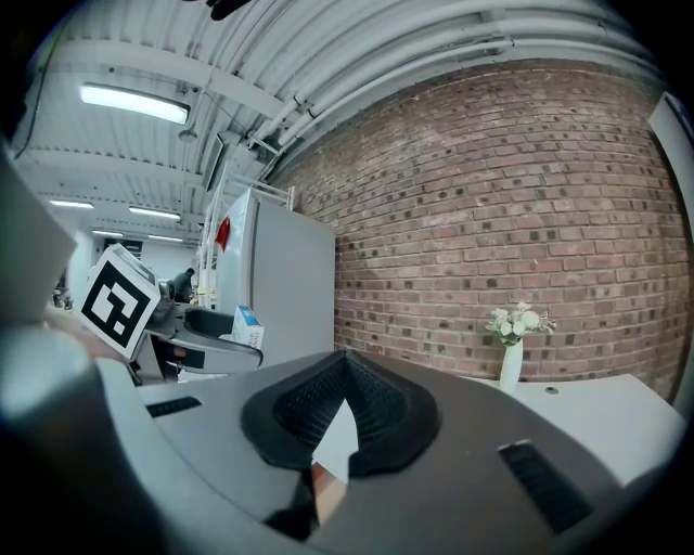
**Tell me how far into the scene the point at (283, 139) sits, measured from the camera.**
about 47.2 inches

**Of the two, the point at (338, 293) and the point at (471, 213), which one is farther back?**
the point at (338, 293)

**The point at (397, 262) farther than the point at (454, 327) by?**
about 7.2 inches

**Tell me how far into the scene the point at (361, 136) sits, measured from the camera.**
about 38.3 inches

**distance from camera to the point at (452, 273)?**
about 24.8 inches

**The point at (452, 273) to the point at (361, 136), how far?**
about 43.2 inches

